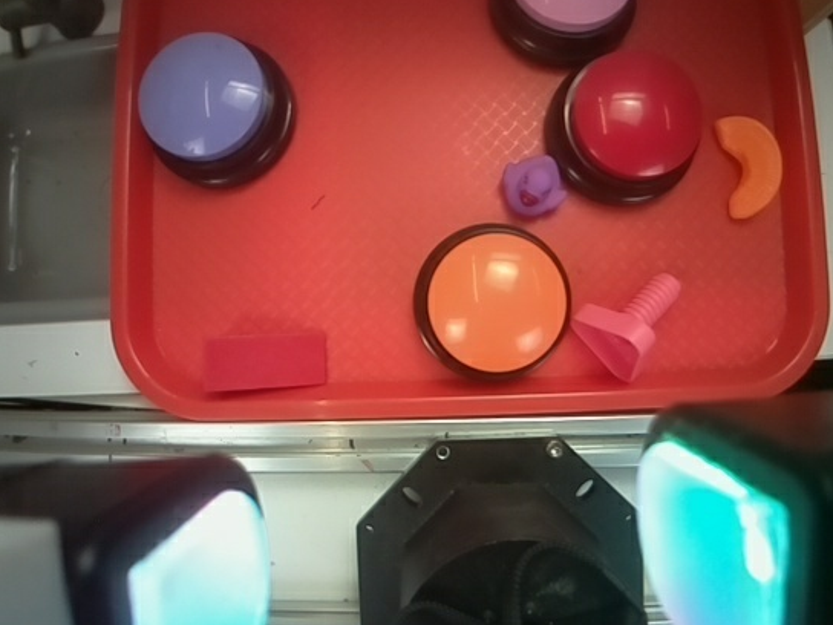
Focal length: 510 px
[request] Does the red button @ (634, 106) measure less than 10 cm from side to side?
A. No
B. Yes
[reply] B.
